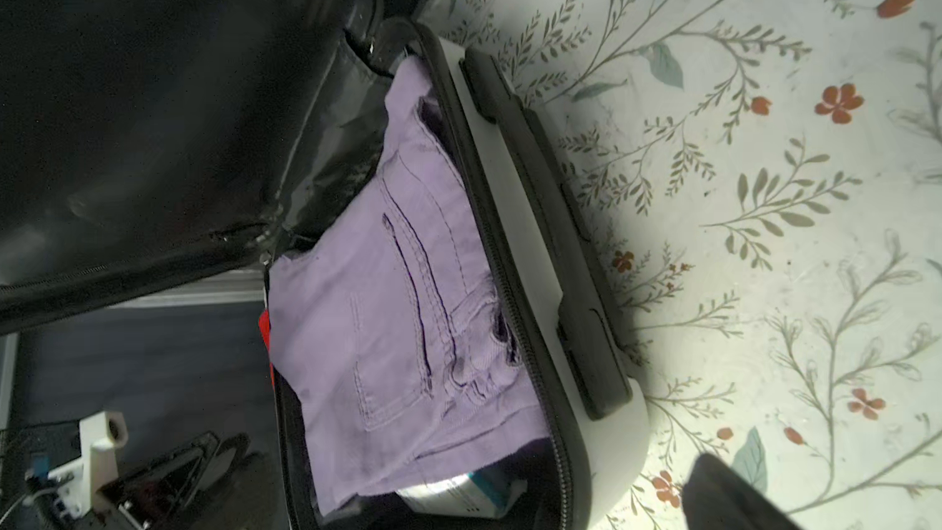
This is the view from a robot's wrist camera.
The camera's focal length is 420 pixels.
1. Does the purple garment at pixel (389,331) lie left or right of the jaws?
left
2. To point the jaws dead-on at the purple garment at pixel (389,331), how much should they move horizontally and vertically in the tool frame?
Left 7.2 centimeters, down 12.8 centimeters
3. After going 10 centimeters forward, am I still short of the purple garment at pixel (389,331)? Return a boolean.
True
